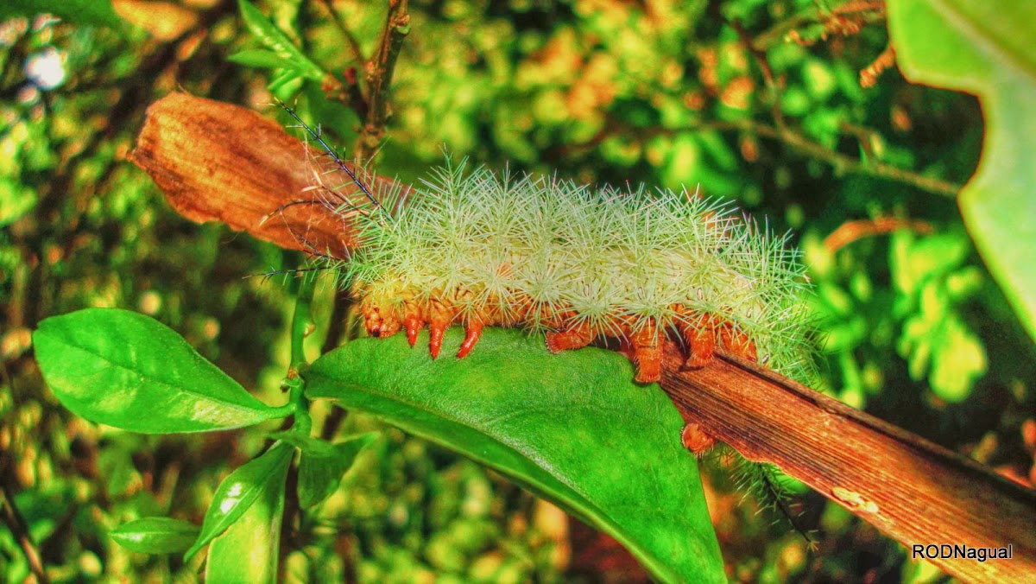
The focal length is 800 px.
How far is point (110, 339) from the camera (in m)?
0.085
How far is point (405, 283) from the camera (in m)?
0.103
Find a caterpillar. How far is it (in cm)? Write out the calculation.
Location: (571, 265)
Edge pixels: (322, 199), (803, 299)
Apparent size = sqrt((803 - 322)^2 + (299 - 199)^2) = 491 px
Actual size: about 6.5 cm
Depth = focal length * actual size / apparent size = 800 * 6.5 / 491 = 10.6 cm
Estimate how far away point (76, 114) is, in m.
0.144
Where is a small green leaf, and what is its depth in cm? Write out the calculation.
Location: (140, 375)
Edge pixels: (32, 337), (283, 416)
Apparent size = sqrt((283 - 32)^2 + (416 - 337)^2) = 263 px
Actual size: about 2.8 cm
Depth = focal length * actual size / apparent size = 800 * 2.8 / 263 = 8.5 cm
